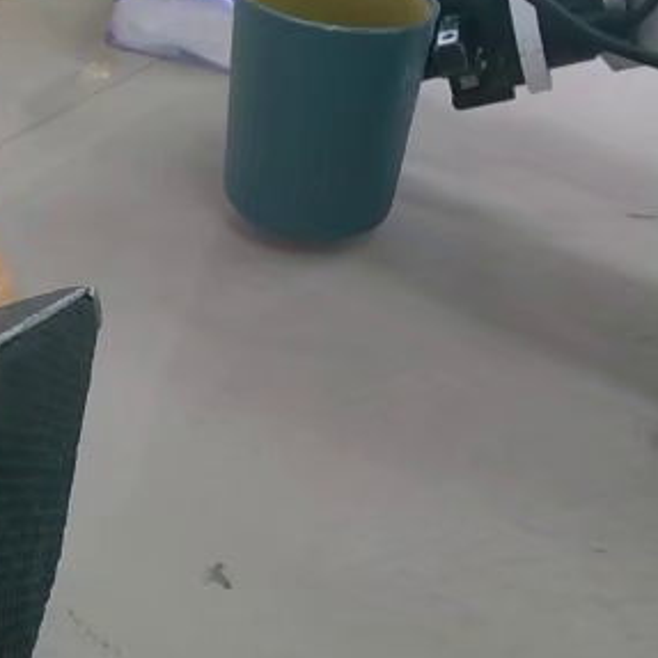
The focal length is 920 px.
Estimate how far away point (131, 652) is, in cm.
21.7
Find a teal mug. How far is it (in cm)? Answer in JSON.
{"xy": [329, 42], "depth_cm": 31.4}
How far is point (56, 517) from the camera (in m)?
0.088
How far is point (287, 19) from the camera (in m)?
0.313
